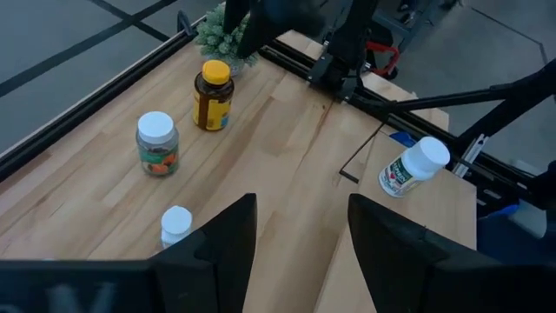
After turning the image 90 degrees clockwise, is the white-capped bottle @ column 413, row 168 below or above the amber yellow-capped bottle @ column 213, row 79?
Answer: below
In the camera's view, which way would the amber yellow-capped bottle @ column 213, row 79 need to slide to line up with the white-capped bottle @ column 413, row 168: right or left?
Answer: right
